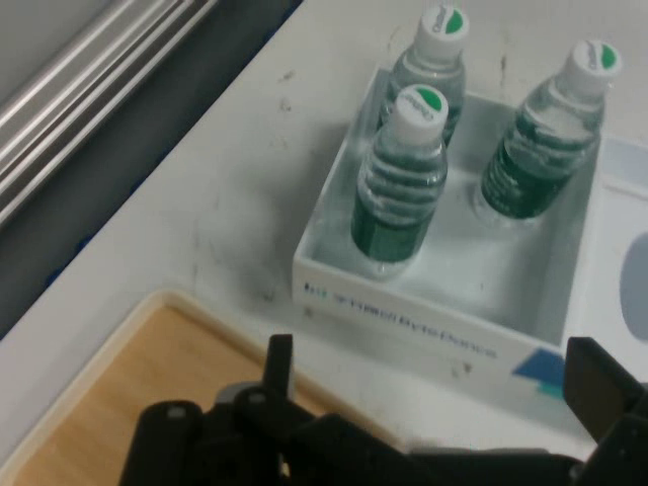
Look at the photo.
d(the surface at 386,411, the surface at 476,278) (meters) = 0.135
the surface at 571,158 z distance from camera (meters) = 0.435
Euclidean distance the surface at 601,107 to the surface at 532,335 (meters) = 0.182
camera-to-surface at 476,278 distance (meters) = 0.510
